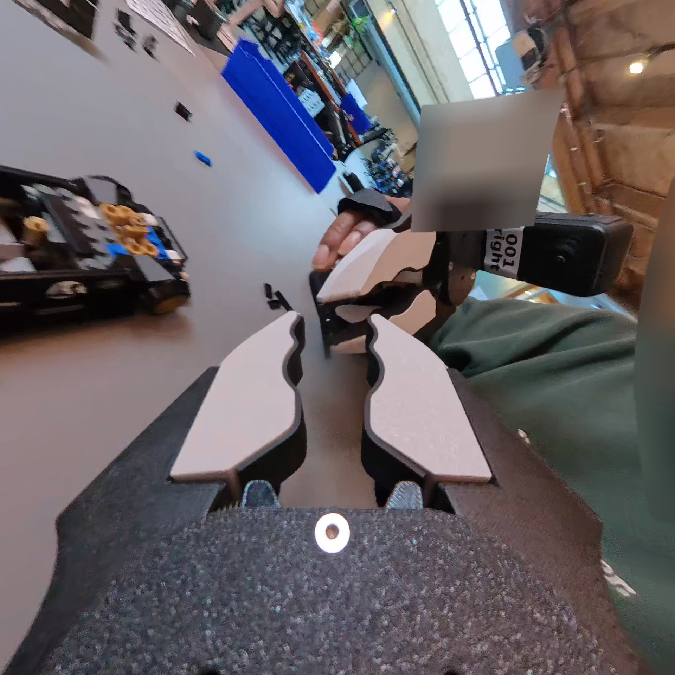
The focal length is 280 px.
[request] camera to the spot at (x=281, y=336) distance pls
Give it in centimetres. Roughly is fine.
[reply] ~11 centimetres
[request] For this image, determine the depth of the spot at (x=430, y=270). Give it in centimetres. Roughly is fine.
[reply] ~20 centimetres
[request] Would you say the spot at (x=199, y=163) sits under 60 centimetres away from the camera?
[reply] yes
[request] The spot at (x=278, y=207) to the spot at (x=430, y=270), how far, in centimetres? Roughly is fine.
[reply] ~29 centimetres
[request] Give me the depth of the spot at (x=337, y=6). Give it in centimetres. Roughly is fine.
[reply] ~452 centimetres
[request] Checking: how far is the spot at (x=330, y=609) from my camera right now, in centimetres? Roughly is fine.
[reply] ~4 centimetres
